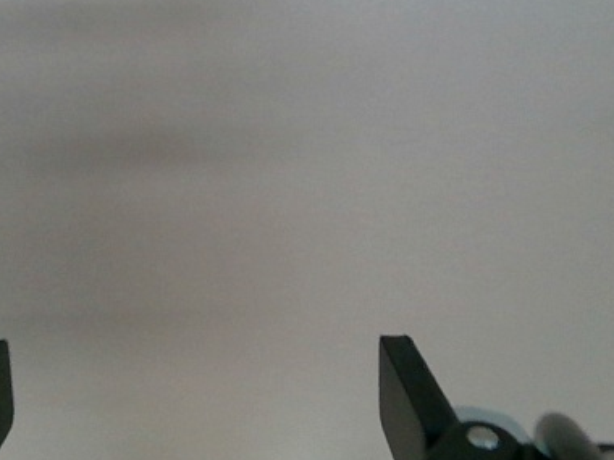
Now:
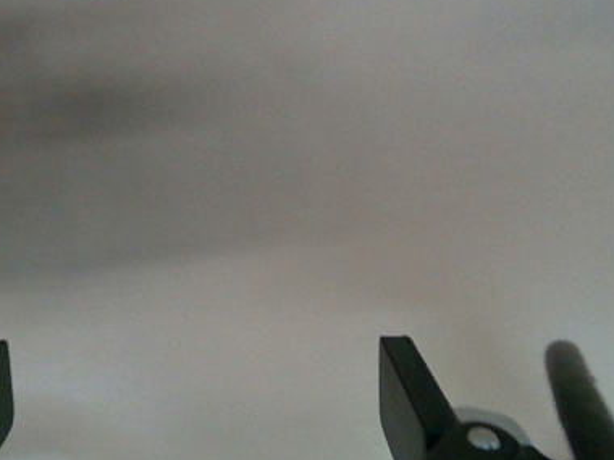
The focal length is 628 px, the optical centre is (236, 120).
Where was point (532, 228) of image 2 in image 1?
[186, 374]
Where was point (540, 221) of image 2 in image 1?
[192, 369]
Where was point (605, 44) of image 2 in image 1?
[227, 227]
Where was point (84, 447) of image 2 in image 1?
out of view
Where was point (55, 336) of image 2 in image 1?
out of view
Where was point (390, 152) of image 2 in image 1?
[64, 296]
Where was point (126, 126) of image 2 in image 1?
out of view
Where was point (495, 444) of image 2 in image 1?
on the gripper
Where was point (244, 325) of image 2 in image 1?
out of view
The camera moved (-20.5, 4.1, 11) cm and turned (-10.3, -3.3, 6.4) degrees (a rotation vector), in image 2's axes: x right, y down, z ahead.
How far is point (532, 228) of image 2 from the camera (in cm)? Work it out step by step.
Match in image 1: (186, 374)
Lens distortion: small
With the camera's turn undone = (186, 374) rotated by (10.3, 3.3, -6.4) degrees = (245, 252)
Shift in x = 245 - 532 = -287 px
Pixels from centre = 245 - 236 = 9 px
Depth = (focal length × move right - pixels from centre × move ahead) / shift = (628 × (-20.5) - 9 × 11) / (-287) = (-12874 - 99) / (-287) = -12973 / (-287) = 45.2 cm
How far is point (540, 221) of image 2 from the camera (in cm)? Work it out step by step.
Match in image 1: (192, 369)
Lens distortion: small
With the camera's turn undone = (192, 369) rotated by (10.3, 3.3, -6.4) degrees = (250, 247)
Shift in x = 250 - 540 = -290 px
Pixels from centre = 250 - 236 = 14 px
Depth = (focal length × move right - pixels from centre × move ahead) / shift = (628 × (-20.5) - 14 × 11) / (-290) = (-12874 - 154) / (-290) = -13028 / (-290) = 44.9 cm
